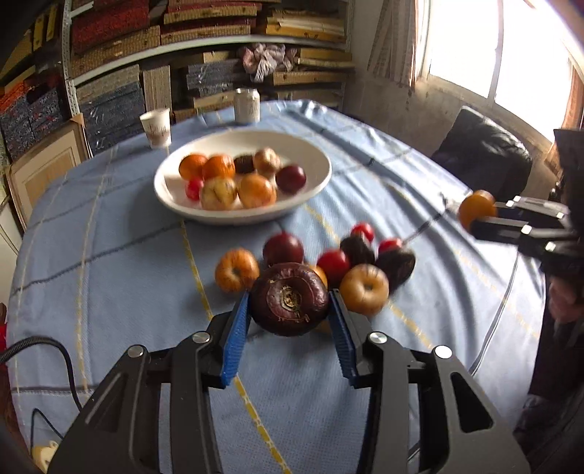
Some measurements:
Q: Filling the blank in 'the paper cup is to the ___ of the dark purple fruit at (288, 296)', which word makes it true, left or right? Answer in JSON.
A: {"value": "left"}
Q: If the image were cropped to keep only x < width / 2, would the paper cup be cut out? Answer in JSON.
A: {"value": "no"}
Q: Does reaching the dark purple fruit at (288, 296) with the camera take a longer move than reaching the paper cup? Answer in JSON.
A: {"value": "no"}
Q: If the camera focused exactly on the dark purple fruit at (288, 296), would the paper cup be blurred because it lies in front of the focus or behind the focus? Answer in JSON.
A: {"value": "behind the focus"}
